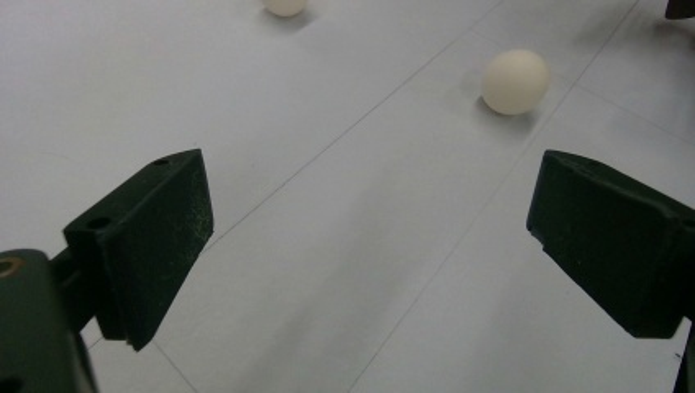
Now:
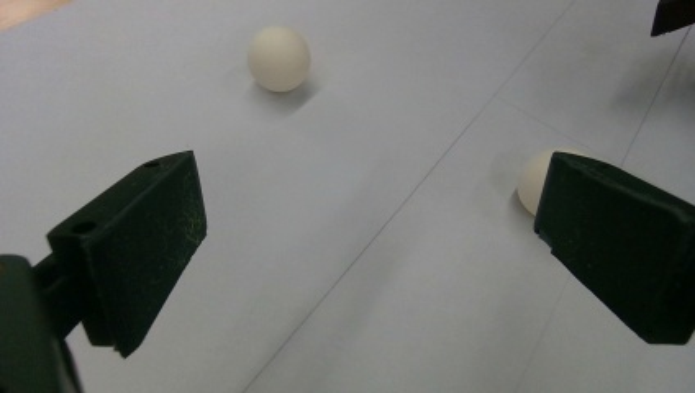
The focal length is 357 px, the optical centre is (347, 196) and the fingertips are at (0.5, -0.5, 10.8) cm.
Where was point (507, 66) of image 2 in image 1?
[483, 8]
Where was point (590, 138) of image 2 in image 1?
[551, 62]
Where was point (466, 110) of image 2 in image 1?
[443, 38]
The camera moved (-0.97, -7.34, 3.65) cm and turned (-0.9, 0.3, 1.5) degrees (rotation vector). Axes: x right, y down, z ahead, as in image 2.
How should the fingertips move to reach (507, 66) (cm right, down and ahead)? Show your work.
In image 1: (483, 8)
Lens distortion: small
Corrected for the turn = (483, 8) rotated by (0.9, -0.3, -1.5) degrees = (477, -2)
Disparity in y = -2 - 66 = -68 px
Pixels from centre = -2 - 196 = -198 px
Depth = (focal length × move down - pixels from centre × move ahead) / disparity = (357 × (-7.34) - (-198) × 3.65) / (-68) = (-2620.38 - (-722.7)) / (-68) = -1897.68 / (-68) = 27.9 cm
Right of the camera ≈ 12.6 cm
Down from the camera ≈ -10.3 cm
Offset = (right, down, depth) - fingertips = (12.6, -10.3, 27.9) - (0.5, -0.5, 10.8) = (12.1, -9.8, 17.1) cm
Is that point where the fingertips would close? no
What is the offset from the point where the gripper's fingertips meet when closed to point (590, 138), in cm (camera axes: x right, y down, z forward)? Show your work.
In image 1: (551, 62)
Lens distortion: small
Corrected for the turn = (551, 62) rotated by (0.9, -0.3, -1.5) degrees = (546, 51)
Disparity in y = 51 - 138 = -87 px
Pixels from centre = 51 - 196 = -145 px
Depth = (focal length × move down - pixels from centre × move ahead) / disparity = (357 × (-7.34) - (-145) × 3.65) / (-87) = (-2620.38 - (-529.25)) / (-87) = -2091.13 / (-87) = 24.0 cm
Right of the camera ≈ 16.6 cm
Down from the camera ≈ -4.0 cm
Offset = (right, down, depth) - fingertips = (16.6, -4.0, 24.0) - (0.5, -0.5, 10.8) = (16.1, -3.5, 13.2) cm
Is that point where the fingertips would close? no
